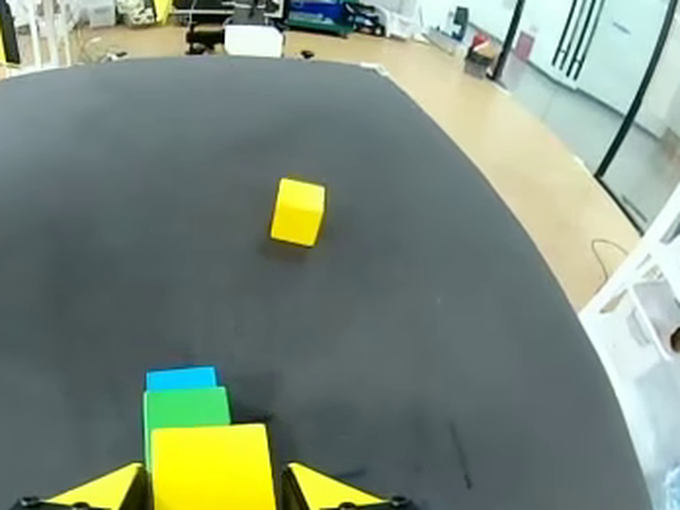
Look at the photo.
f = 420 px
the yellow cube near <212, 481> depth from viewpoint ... 8 centimeters
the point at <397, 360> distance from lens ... 24 centimeters
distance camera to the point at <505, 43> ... 384 centimeters
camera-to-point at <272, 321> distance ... 23 centimeters
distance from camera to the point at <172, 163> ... 31 centimeters
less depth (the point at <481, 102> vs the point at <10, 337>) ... the point at <10, 337>
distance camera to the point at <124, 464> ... 15 centimeters
